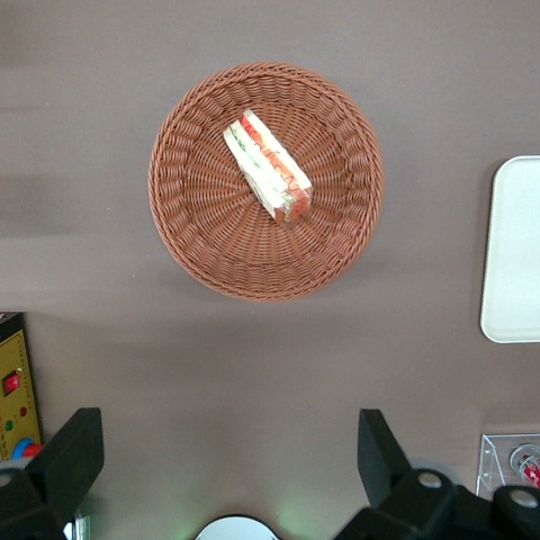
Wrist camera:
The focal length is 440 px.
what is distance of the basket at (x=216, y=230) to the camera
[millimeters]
600 millimeters.
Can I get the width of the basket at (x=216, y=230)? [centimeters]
29.1 centimeters.
